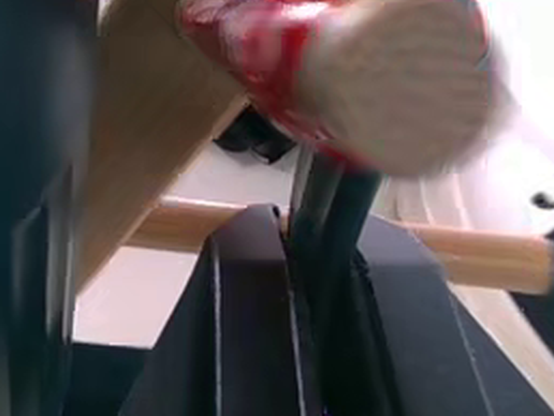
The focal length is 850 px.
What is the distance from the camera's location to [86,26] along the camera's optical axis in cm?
8.1

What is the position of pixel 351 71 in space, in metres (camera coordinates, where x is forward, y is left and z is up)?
(0.057, -0.005, 0.009)

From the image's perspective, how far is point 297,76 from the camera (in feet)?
0.195

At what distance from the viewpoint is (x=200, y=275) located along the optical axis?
0.081 m

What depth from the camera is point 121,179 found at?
120 millimetres

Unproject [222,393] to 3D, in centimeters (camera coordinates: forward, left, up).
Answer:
(6.6, 0.4, -1.4)

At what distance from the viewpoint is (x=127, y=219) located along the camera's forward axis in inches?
4.96

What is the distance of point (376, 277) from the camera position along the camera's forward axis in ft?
0.255

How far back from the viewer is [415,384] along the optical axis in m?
0.069

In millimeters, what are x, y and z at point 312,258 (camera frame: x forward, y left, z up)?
(80, -3, -5)

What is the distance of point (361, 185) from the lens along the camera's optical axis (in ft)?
0.243

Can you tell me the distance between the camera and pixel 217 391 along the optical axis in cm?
6.7
